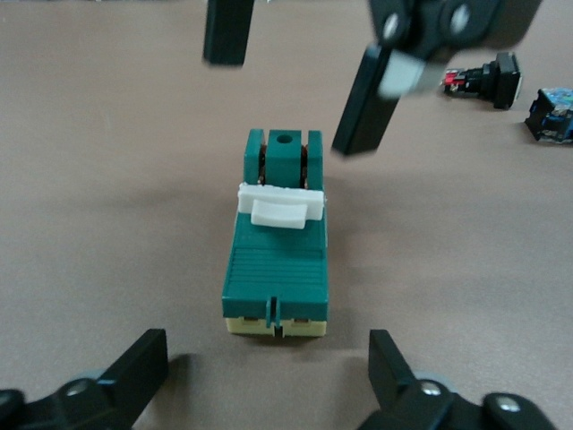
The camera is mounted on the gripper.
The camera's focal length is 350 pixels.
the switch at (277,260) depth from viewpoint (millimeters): 152
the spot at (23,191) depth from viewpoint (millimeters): 233
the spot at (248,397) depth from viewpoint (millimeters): 139
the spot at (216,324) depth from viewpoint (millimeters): 163
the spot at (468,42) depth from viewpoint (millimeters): 108
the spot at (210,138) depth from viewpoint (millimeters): 280
